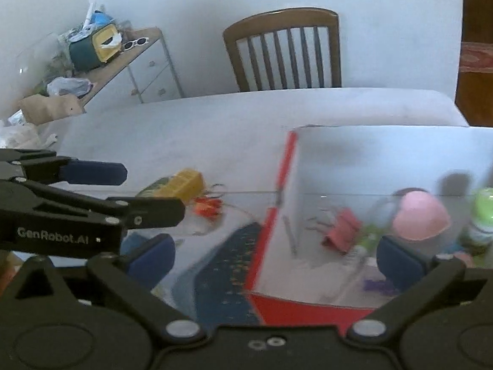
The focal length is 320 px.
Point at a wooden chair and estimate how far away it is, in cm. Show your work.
Position in the image: (284, 48)
Endpoints: (226, 51), (340, 46)
Size in pixels = √((340 - 226)² + (51 - 46)²) = 114 px
Actual size ≈ 45.2 cm
Depth = focal length · actual size / size in pixels = 320 · 45.2 / 114 = 126.9 cm
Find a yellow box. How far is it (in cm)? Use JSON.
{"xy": [180, 184], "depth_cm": 45.4}
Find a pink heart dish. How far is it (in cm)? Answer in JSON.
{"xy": [420, 220], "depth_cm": 34.1}
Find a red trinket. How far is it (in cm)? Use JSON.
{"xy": [208, 205], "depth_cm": 43.5}
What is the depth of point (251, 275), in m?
0.236
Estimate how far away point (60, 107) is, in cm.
82.2
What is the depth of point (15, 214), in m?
0.103
